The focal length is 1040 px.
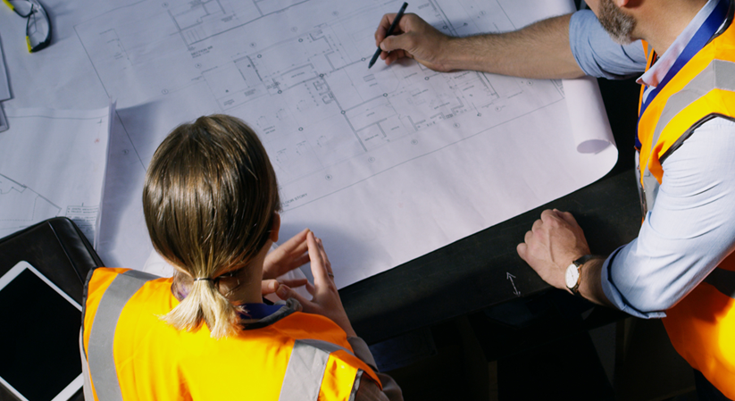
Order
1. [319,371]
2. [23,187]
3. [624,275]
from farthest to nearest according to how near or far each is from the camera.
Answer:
[23,187] → [624,275] → [319,371]

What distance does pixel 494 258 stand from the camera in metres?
1.84

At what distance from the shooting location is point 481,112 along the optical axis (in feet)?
6.53

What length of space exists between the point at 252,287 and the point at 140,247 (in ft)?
1.57

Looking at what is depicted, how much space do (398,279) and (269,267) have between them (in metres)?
0.23

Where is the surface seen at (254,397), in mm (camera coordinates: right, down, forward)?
(-146, 254, 1360)

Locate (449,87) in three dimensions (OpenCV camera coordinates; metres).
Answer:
(0.16, -0.22, 2.03)

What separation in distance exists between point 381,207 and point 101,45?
0.69 meters

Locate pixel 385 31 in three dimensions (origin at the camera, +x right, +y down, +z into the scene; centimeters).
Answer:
(4, -34, 205)

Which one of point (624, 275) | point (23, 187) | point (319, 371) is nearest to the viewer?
point (319, 371)

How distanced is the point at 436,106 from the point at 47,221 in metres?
0.75

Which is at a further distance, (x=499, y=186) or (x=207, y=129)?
(x=499, y=186)

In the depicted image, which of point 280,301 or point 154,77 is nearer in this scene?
point 280,301

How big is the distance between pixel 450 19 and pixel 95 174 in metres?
0.77

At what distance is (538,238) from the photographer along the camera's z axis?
1809 mm

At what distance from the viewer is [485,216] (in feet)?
6.15

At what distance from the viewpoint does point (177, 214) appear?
1.34 meters

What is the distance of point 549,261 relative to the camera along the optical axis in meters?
1.77

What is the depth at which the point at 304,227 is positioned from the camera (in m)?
1.88

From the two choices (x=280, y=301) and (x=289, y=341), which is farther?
(x=280, y=301)

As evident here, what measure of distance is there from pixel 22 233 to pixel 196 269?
635 millimetres

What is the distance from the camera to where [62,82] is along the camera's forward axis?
207cm

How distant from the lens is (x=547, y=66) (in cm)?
197
